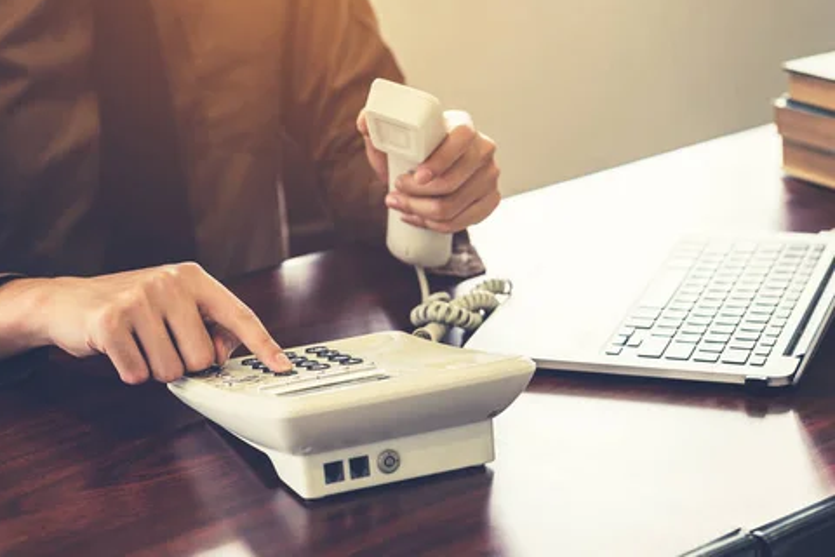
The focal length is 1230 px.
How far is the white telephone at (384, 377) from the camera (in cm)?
75.3
